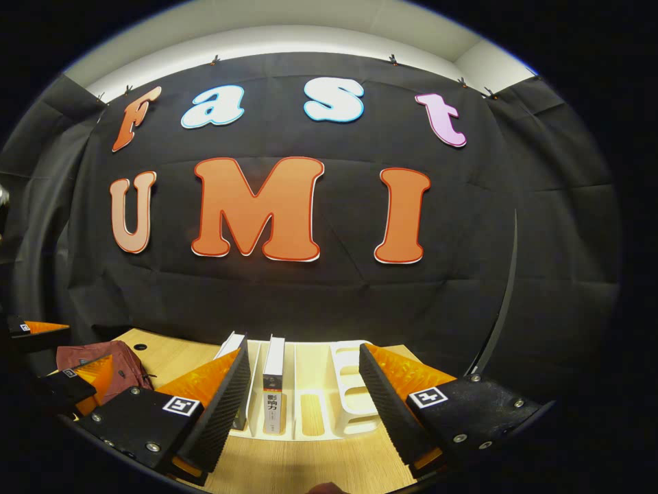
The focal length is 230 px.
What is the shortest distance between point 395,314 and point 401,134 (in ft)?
2.061

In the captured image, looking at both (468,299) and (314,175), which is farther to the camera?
(468,299)

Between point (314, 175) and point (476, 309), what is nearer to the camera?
point (314, 175)

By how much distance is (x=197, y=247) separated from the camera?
0.523 m

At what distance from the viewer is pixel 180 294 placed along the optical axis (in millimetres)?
549

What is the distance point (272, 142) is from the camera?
0.519 m

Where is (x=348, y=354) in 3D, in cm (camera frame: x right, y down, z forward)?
(5.1, 26.4, 43.1)

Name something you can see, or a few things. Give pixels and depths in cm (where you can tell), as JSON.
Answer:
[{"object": "table", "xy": [171, 350], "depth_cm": 52.8}, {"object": "bookshelf", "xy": [348, 390]}, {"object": "schoolbag", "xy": [125, 359], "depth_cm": 28.5}]

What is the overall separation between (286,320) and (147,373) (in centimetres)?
48.4

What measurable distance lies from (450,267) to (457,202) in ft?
0.769

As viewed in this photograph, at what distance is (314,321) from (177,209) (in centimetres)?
54.9

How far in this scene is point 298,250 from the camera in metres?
0.556

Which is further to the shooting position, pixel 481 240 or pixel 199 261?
pixel 481 240

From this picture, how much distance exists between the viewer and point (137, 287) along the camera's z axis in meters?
0.531

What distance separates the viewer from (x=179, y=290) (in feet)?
1.794

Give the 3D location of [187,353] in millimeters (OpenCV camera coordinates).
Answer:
(-457, 408, 540)

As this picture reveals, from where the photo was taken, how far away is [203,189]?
19.69 inches

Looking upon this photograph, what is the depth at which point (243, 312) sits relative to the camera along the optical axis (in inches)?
23.31
